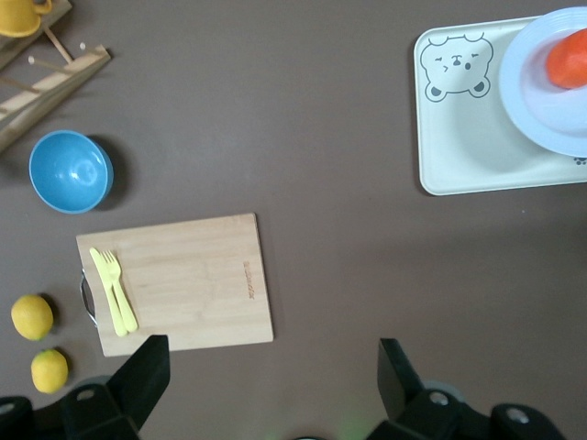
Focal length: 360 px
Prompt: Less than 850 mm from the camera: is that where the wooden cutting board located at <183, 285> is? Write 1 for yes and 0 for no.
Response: 1

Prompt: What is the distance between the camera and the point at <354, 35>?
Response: Roughly 573 mm.

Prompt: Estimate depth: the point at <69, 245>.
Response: Roughly 654 mm.

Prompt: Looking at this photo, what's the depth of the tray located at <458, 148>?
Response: 591 mm, roughly.

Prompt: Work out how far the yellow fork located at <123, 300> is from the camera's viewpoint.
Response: Approximately 646 mm.

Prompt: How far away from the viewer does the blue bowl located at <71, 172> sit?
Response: About 614 mm from the camera.

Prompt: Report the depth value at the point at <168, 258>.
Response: Somewhere near 636 mm.

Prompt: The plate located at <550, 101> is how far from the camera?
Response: It's about 570 mm away.

